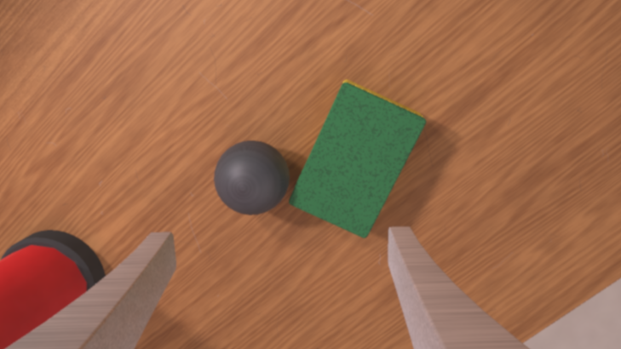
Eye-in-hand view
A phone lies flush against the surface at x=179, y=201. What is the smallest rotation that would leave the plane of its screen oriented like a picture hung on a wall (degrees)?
around 90°
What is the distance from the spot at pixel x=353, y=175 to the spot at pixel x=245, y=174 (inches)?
around 3.1 inches
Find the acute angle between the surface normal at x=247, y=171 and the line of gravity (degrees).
around 25°
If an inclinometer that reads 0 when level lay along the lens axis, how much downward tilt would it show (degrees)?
around 73°
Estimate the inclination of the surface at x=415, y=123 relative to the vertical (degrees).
around 90°
